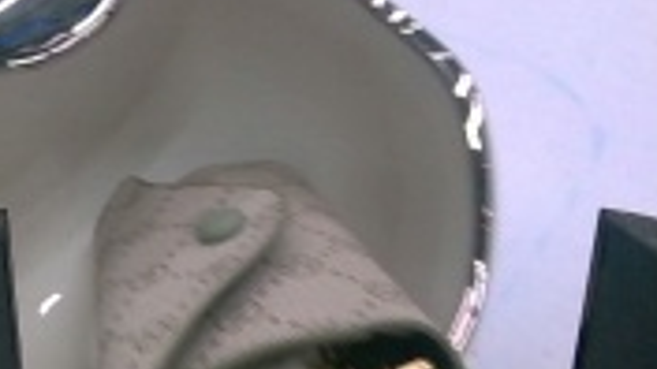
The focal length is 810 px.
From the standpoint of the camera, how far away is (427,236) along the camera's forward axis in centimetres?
17.9

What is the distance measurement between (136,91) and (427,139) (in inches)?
2.88

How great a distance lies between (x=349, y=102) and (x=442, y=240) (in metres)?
0.042

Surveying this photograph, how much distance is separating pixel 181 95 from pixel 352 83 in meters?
0.045

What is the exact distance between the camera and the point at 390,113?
0.187 metres

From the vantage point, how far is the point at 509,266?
0.248 metres

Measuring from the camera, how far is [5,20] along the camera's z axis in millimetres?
147

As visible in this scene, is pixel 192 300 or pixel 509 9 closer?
pixel 192 300

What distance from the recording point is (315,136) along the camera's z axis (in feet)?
0.673

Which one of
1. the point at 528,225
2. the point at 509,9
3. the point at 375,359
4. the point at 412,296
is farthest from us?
the point at 509,9

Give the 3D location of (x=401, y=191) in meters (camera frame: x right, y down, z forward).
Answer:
(0.016, 0.002, 0.188)

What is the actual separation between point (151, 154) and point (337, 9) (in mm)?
63

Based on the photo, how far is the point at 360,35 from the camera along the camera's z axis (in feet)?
0.612

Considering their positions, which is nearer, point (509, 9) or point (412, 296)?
point (412, 296)

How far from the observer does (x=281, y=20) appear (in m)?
0.192

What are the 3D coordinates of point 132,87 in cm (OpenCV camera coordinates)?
(-4.9, -2.4, 19.8)

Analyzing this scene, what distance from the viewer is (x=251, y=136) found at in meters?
0.213

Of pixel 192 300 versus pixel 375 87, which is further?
pixel 375 87

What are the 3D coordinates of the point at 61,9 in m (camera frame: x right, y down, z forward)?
(-0.050, -0.033, 0.149)

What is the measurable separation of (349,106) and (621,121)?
0.124m

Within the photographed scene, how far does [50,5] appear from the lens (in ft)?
0.489

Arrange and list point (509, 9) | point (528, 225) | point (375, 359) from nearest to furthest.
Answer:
1. point (375, 359)
2. point (528, 225)
3. point (509, 9)

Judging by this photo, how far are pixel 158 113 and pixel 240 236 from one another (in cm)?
6.9
